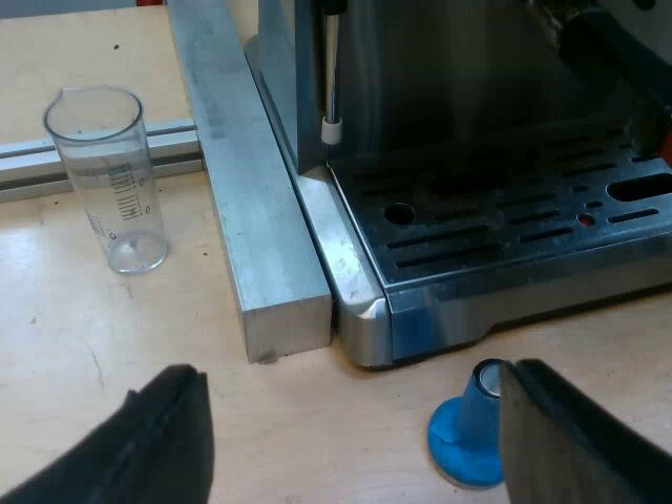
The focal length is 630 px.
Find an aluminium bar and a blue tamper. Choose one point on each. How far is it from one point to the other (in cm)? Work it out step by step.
Aluminium bar: at (247, 200), depth ~ 40.5 cm
Blue tamper: at (469, 436), depth ~ 32.5 cm
Gap across the image ~ 18.0 cm
Depth gap = 40.5 - 32.5 = 8.0 cm
Total distance = sqrt(gap across the image**2 + depth gap**2) = sqrt(18.0**2 + 8.0**2) = 19.7 cm
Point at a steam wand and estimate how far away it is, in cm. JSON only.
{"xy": [332, 74], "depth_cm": 36.4}
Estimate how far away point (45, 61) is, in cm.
58.8
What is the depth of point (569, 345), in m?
0.401
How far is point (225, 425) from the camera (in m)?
0.357
